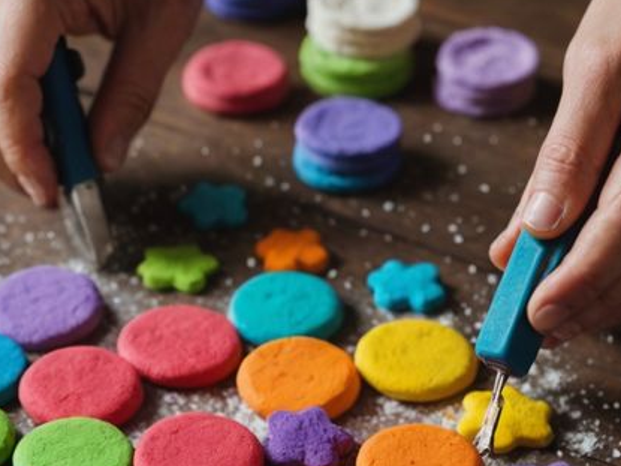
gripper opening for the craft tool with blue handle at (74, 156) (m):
0.015
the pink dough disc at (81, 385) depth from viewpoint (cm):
83.0
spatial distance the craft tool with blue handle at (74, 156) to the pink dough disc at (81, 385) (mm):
104
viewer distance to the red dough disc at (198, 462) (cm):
79.4
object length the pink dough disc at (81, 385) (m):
0.045
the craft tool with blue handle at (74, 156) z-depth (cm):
88.4
